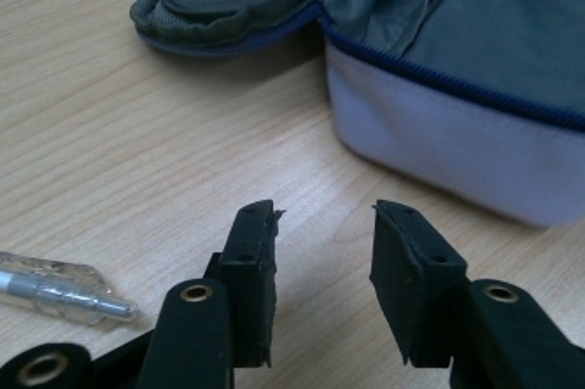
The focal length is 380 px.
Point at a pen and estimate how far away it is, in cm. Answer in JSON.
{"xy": [28, 284], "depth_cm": 11.4}
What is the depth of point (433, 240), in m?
0.08
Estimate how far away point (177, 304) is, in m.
0.07
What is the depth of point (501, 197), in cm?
13.6
